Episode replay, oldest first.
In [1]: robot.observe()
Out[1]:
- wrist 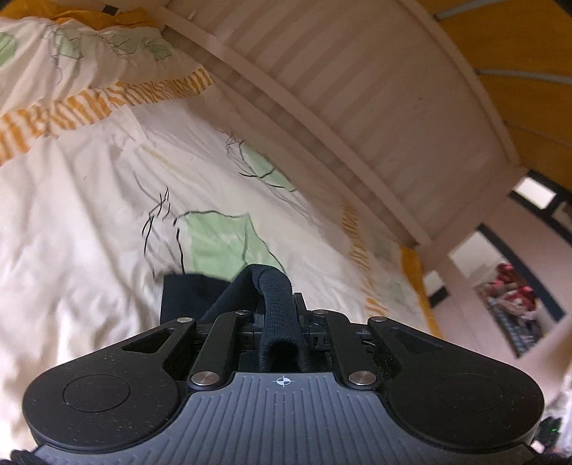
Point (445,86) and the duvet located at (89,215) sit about 1.368 m from each other.
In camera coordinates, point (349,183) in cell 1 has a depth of 1.183 m.
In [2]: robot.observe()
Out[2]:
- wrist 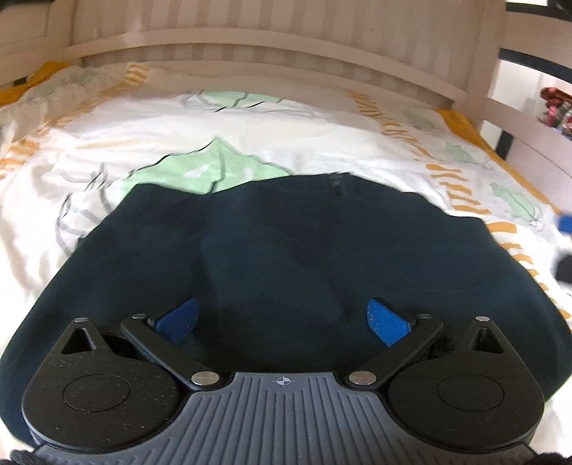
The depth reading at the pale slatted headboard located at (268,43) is 0.769 m.
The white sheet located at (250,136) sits 0.401 m from the camera.
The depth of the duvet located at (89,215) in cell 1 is 0.244 m.
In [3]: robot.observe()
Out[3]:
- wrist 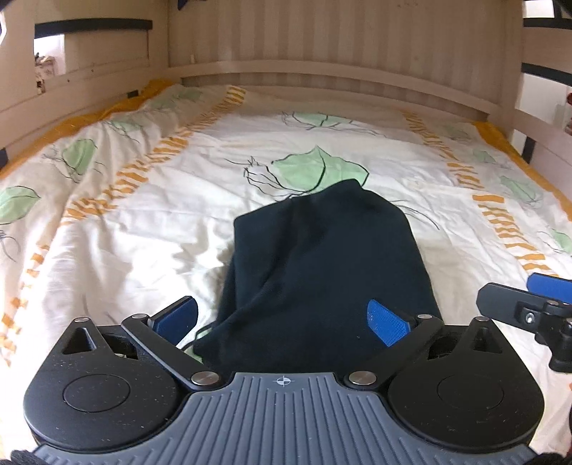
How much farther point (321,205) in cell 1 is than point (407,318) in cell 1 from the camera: 0.134 m.
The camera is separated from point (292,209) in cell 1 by 0.692 m.
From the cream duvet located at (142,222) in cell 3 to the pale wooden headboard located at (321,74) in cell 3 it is 1.088 m.
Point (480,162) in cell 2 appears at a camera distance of 0.590 m.
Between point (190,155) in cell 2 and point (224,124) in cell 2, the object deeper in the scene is point (224,124) in cell 2.
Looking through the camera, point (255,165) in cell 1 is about 0.737 m away.
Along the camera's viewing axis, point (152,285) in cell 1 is 0.266 m out.
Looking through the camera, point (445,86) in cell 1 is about 0.909 m away.
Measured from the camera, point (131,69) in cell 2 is 0.685 m away.
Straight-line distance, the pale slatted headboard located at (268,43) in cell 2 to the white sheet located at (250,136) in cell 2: 0.658 m.
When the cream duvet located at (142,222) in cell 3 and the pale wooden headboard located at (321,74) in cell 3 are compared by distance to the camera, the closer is the cream duvet.
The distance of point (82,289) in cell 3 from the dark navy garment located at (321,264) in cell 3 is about 0.242 m.
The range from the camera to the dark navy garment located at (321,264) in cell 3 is 0.246 m.
